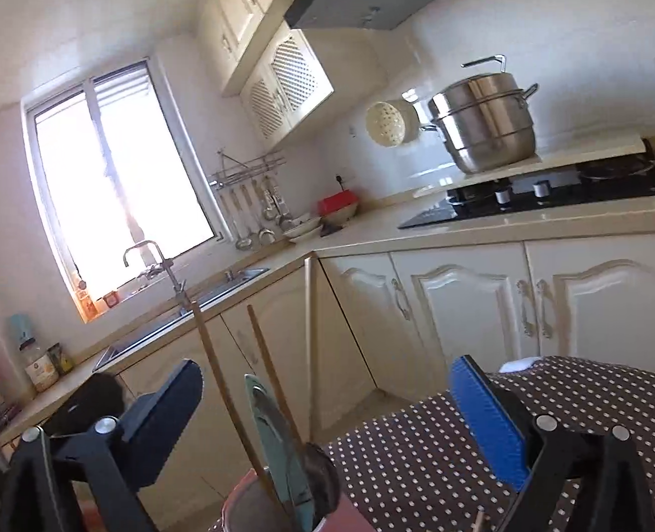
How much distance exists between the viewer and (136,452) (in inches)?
2.33

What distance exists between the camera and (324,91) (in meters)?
1.10

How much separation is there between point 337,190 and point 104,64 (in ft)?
5.85

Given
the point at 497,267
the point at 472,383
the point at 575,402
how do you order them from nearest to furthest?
the point at 472,383
the point at 575,402
the point at 497,267

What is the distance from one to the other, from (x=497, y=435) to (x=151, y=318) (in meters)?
1.62

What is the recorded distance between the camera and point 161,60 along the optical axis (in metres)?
1.37

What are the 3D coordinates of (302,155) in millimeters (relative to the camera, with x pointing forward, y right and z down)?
(1811, -151, -682)

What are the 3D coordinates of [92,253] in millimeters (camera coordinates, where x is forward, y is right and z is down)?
(1295, -1251, -74)

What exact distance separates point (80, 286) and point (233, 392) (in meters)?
1.02

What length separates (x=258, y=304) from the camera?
108.5 cm

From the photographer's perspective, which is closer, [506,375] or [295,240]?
[506,375]

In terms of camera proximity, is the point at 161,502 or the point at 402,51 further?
the point at 402,51

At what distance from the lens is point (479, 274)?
636 mm

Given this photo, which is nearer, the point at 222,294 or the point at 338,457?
the point at 338,457

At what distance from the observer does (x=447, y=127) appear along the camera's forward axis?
728mm

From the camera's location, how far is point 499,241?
0.55 m

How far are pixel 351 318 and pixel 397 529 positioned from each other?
3.466 feet

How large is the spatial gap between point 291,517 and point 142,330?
1389 mm

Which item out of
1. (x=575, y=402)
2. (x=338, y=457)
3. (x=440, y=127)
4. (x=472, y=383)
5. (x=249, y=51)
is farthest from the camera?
(x=249, y=51)

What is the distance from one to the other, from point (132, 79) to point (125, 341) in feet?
5.14

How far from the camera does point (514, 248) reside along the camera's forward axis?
20.89 inches

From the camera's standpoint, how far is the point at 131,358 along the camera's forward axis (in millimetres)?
847

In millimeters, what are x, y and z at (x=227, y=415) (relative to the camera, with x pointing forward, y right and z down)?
(1002, -369, 552)
